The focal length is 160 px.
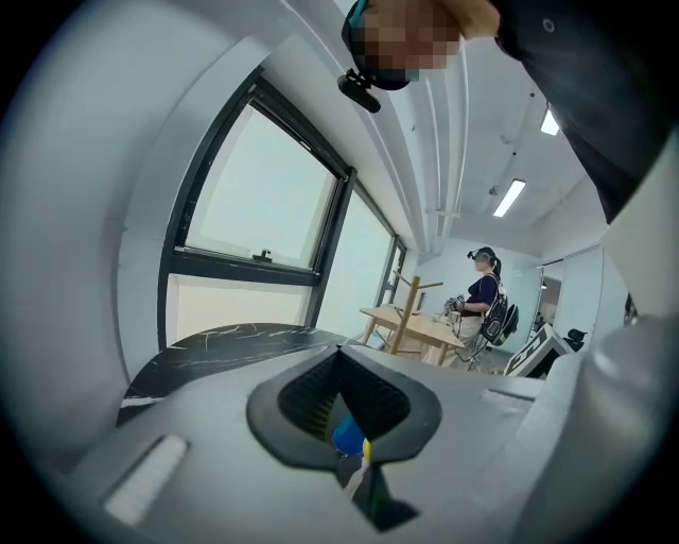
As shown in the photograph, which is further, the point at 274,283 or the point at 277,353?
the point at 274,283

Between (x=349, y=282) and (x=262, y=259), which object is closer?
(x=262, y=259)

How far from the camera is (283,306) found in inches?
40.08

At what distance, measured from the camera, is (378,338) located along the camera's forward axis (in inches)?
98.68

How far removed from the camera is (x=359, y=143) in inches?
33.69

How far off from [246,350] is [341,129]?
115.3cm

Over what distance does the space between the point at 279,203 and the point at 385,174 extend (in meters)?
0.826

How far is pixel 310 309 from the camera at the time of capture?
1151 mm

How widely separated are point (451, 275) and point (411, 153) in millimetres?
3614

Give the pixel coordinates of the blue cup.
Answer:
(345, 437)

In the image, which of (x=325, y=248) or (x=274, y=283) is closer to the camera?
(x=274, y=283)

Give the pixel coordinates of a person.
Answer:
(486,302)

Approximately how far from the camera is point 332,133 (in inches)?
31.93

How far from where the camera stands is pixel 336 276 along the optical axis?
4.709ft

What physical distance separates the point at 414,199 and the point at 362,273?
108.2cm

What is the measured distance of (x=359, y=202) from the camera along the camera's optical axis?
1458 millimetres

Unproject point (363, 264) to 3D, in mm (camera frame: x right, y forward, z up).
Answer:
(284, 1855, 60)

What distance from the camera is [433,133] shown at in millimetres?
760

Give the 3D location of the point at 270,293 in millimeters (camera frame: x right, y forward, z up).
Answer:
(-411, 904, -147)
